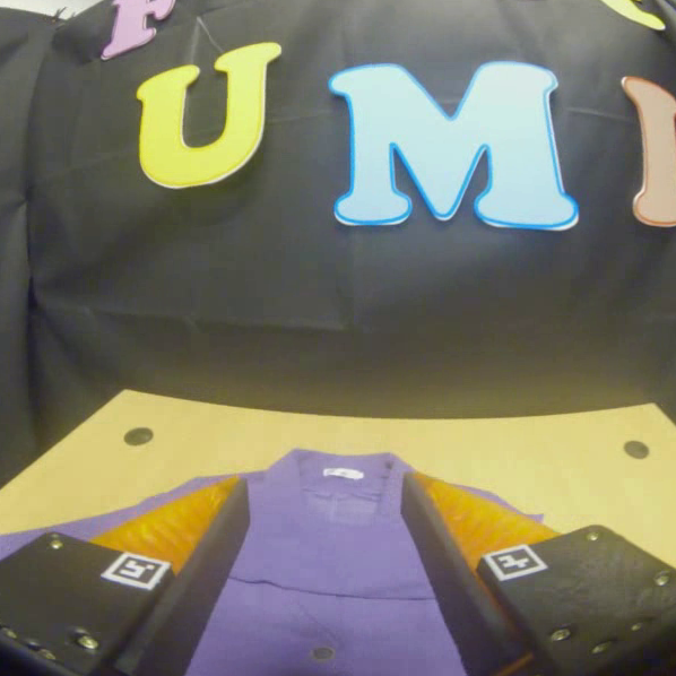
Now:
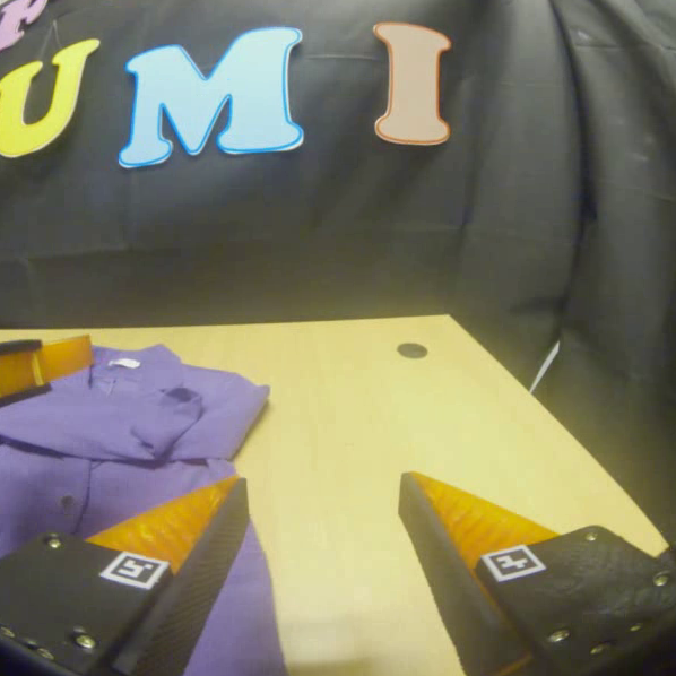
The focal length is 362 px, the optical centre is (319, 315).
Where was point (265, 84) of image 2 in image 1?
[527, 138]
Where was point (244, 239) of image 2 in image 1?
[495, 328]
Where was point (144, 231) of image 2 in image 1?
[370, 308]
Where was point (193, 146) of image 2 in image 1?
[442, 208]
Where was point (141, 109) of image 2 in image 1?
[362, 146]
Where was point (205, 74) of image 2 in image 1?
[447, 110]
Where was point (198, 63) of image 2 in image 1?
[433, 95]
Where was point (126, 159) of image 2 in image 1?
[344, 213]
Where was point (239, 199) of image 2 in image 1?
[496, 280]
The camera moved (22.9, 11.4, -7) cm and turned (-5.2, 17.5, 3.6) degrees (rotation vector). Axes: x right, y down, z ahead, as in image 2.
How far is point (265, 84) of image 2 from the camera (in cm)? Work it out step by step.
Same point in image 1: (527, 138)
Lens distortion: too large to triangulate
Depth ~ 48.6 cm
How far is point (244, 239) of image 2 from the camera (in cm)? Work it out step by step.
Same point in image 1: (495, 328)
Lens distortion: too large to triangulate
Depth ~ 60.7 cm
